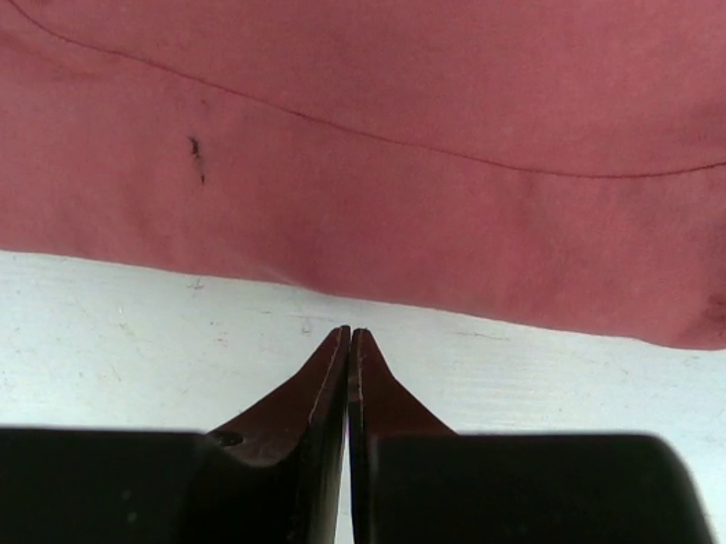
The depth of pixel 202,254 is 17.3 cm.
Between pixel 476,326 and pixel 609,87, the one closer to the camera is pixel 609,87.
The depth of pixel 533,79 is 15.0 cm.
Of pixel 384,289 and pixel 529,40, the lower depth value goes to pixel 529,40.
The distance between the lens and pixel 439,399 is 19.8 cm.
